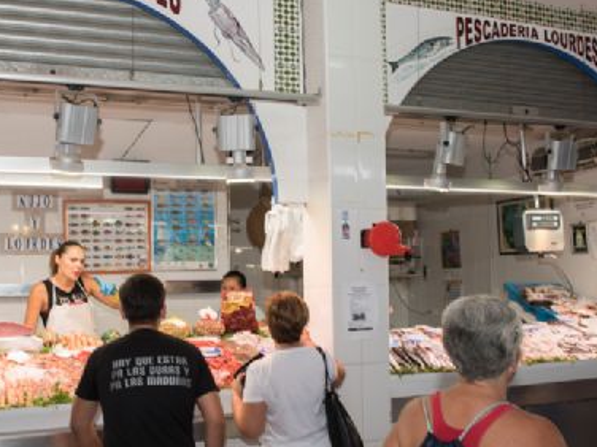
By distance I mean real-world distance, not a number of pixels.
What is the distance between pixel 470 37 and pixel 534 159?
3.28 meters

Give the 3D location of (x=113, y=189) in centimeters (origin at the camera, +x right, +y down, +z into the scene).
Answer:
(-195, -36, 758)

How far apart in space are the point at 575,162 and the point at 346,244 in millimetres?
2214

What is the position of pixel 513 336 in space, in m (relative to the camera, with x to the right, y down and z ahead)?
(0.66, 0.35, 2.29)

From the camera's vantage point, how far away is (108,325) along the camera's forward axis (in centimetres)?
767

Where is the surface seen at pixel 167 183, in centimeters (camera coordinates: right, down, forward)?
(-141, -44, 782)

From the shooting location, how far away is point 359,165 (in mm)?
4732

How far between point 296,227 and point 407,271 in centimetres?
628

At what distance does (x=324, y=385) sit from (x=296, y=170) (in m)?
1.59

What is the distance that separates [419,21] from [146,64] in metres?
1.97

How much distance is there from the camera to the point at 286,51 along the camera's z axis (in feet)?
15.6

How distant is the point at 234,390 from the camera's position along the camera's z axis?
3866mm

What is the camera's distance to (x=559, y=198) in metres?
7.72

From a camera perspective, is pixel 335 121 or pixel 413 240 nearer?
pixel 335 121

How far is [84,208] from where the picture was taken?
7.45 meters

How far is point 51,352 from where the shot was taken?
474 cm

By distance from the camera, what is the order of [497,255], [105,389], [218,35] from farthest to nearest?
[497,255], [218,35], [105,389]

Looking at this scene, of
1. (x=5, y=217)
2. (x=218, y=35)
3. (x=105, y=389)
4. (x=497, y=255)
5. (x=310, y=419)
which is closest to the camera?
(x=105, y=389)

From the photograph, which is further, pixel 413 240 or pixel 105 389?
pixel 413 240

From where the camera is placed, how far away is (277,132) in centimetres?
470

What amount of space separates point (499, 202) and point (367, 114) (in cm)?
466

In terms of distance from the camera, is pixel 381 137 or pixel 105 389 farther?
pixel 381 137

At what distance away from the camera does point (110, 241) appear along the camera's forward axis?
7.55m
